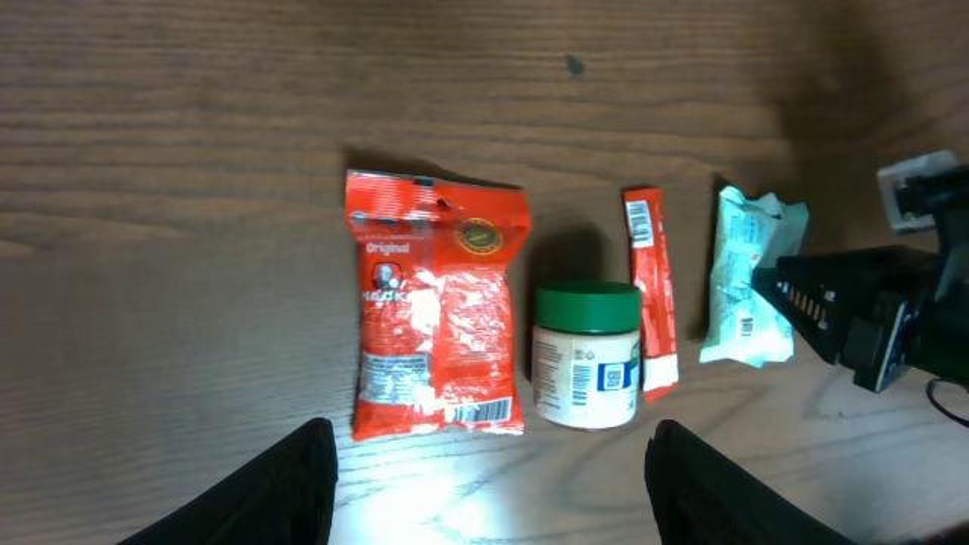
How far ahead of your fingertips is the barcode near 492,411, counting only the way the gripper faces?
The forward distance from the fingertips along the gripper's pointing direction to the barcode near 492,411 is 6.7in.

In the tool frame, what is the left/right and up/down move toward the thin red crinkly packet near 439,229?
The in-plane displacement from the gripper axis to the thin red crinkly packet near 439,229 amounts to 1.1in left and 1.3in down.

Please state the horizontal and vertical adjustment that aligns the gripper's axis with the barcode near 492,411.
The in-plane displacement from the gripper axis to the barcode near 492,411 amounts to 0.1in right and 5.7in down.

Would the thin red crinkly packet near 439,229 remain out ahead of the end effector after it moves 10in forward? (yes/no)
no

